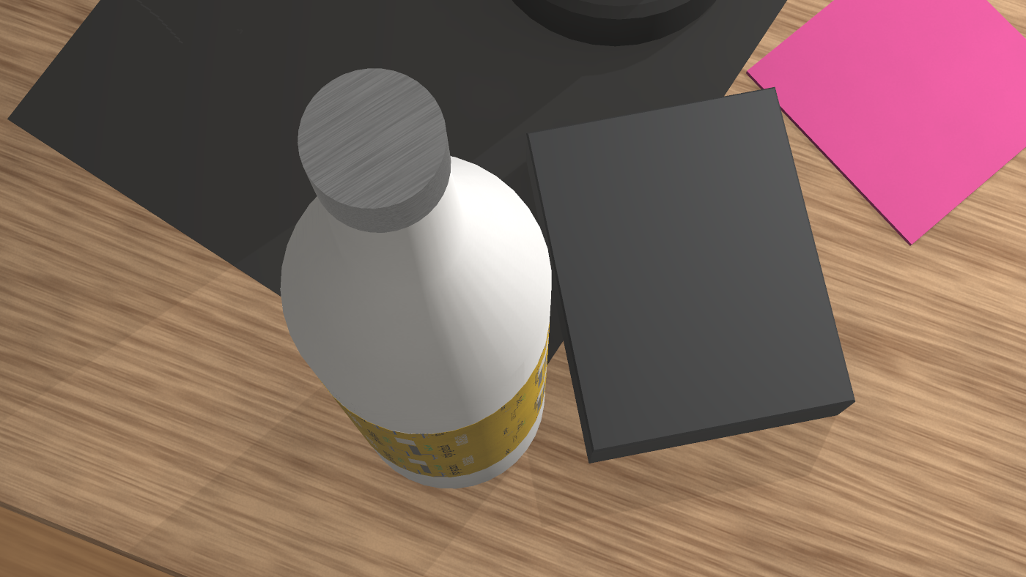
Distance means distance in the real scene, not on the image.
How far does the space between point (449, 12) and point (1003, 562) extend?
1.062ft

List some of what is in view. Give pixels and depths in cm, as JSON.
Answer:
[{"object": "box", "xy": [686, 275], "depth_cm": 55.3}]

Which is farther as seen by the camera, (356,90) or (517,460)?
(517,460)

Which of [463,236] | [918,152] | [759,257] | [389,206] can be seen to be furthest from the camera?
[918,152]

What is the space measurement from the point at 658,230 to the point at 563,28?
105 mm

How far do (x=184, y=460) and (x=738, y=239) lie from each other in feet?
0.782

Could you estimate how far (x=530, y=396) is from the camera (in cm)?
46.3

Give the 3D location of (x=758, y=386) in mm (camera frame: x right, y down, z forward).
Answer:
(94, 38, 542)

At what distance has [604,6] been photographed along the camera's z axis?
0.582 metres

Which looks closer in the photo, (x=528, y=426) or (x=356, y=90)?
(x=356, y=90)

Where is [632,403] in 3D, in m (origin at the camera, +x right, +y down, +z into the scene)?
(0.046, 0.044, 0.541)

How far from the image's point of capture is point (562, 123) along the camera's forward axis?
606 mm

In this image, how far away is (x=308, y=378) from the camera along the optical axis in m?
0.580

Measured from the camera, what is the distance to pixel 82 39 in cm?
61.8

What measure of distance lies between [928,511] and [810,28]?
0.210 metres

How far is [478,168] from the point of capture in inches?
15.74

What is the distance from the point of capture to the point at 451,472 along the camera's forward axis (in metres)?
0.517

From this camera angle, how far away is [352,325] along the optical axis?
36.1 cm
